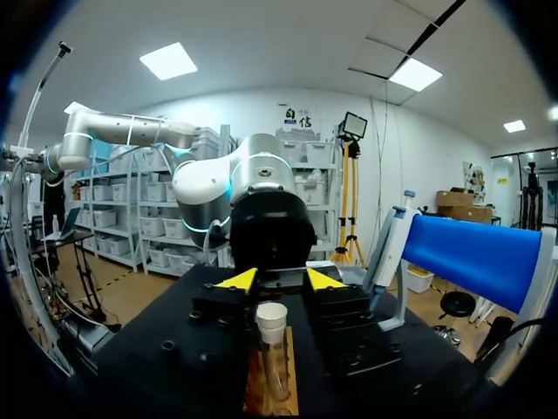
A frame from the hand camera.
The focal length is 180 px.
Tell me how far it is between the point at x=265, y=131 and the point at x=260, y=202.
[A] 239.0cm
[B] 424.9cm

[A] 239.0cm

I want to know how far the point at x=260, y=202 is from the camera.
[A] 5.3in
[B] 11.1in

[A] 5.3in

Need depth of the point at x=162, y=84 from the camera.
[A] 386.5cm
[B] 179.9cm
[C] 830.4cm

[B] 179.9cm

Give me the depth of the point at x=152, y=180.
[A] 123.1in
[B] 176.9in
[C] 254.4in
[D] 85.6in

[D] 85.6in

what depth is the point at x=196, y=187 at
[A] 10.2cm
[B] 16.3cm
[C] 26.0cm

[C] 26.0cm

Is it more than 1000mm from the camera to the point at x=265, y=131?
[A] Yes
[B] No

[A] Yes

